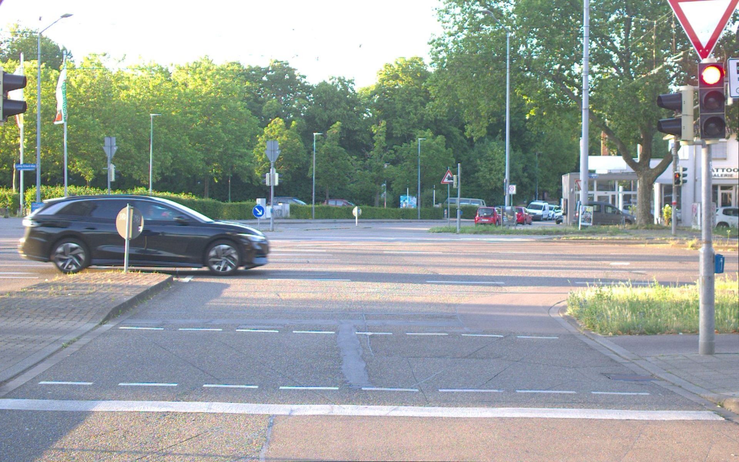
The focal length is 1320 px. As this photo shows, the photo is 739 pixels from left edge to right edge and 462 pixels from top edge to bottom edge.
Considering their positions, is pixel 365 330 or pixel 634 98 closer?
pixel 365 330

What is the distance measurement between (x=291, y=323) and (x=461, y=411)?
21.2 feet

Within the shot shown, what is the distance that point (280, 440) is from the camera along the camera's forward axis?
889cm

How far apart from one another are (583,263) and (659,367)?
57.7 ft

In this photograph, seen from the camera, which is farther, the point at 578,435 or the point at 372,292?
the point at 372,292

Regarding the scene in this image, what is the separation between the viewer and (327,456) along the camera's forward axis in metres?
8.34

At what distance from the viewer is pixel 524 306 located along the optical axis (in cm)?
2065

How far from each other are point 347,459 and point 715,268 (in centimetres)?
2275

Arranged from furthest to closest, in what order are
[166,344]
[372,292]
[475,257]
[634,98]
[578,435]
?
[634,98] → [475,257] → [372,292] → [166,344] → [578,435]

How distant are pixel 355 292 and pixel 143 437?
1394 centimetres

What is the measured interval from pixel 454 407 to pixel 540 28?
54.8 m

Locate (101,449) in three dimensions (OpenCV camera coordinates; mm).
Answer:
(-1706, 1425, 8458)

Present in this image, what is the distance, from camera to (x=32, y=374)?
1193 centimetres

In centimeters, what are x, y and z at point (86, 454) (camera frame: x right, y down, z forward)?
(-175, 141, 823)

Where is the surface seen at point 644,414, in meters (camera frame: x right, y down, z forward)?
(2.18, 1.47, 10.36)

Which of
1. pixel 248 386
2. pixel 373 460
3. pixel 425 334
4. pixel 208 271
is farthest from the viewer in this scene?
pixel 208 271

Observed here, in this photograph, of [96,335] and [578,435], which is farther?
[96,335]

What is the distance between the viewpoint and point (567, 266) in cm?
2966

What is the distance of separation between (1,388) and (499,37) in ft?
187

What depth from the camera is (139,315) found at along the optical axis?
17.6 metres

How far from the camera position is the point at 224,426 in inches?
368

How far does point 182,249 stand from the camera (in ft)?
85.1

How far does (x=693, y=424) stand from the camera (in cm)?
991
